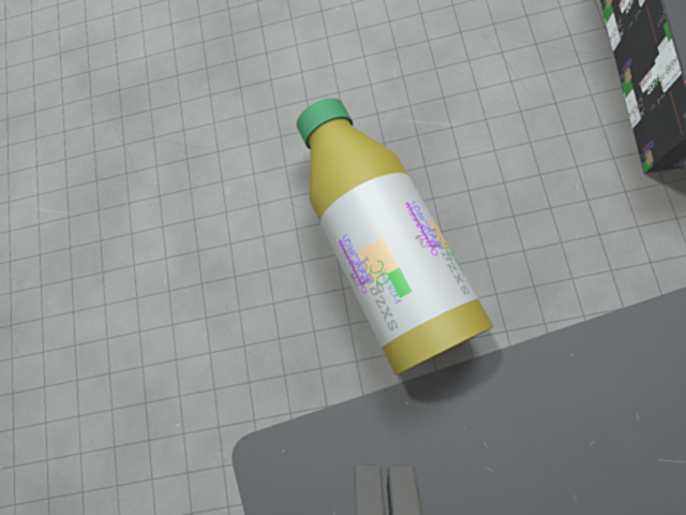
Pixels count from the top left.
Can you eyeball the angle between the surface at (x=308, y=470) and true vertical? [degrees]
90°
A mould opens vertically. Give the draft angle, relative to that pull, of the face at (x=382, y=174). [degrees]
63°
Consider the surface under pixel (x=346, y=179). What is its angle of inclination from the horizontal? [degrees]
11°
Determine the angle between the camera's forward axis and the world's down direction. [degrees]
15°
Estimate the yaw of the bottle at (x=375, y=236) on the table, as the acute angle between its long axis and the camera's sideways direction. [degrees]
64°
